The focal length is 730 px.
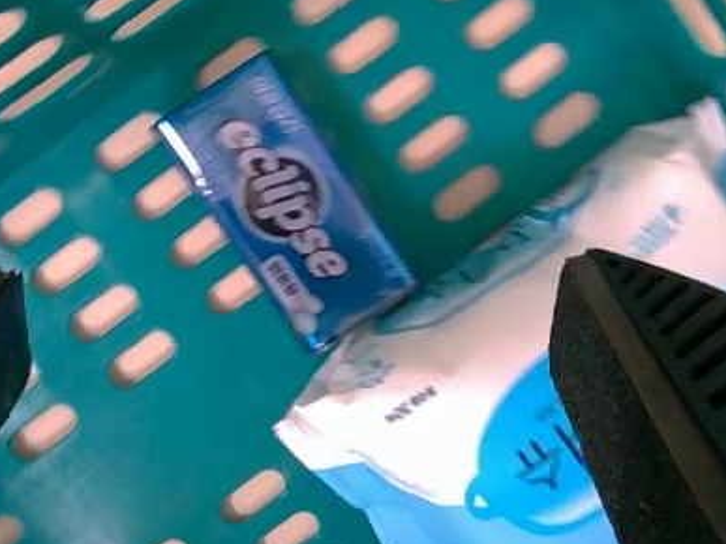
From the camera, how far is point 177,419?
22.9 cm

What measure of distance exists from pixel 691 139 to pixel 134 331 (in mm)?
167

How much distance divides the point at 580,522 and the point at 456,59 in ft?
0.432

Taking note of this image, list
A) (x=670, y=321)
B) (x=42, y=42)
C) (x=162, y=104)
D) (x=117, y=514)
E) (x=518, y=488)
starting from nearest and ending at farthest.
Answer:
1. (x=670, y=321)
2. (x=42, y=42)
3. (x=518, y=488)
4. (x=162, y=104)
5. (x=117, y=514)

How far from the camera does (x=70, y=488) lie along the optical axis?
229 mm

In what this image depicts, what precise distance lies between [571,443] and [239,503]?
10.7cm

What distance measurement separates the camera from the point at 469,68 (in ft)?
0.711

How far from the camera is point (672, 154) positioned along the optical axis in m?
0.186

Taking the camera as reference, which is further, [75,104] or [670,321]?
[75,104]

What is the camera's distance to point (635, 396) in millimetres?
87

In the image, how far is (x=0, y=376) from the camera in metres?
0.107

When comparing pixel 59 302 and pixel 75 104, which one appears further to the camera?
pixel 59 302

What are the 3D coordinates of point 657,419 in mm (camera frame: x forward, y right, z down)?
(82, 32, 16)

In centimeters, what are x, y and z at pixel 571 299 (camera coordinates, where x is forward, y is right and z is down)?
(11.2, 3.1, 0.4)

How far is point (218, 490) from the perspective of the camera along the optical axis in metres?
0.235

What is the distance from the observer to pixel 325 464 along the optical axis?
0.676 ft

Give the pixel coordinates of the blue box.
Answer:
(287, 203)

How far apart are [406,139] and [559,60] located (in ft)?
0.173
